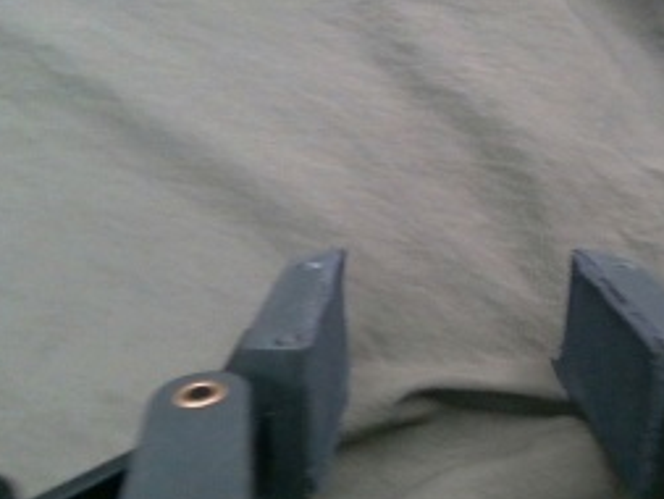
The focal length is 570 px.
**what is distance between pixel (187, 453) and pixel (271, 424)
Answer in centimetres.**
1.3cm

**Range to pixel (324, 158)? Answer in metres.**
0.146m

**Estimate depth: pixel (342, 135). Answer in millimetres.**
151mm

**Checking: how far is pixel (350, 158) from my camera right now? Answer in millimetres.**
144mm

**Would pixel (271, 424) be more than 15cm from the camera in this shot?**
no

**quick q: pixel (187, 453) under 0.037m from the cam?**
no

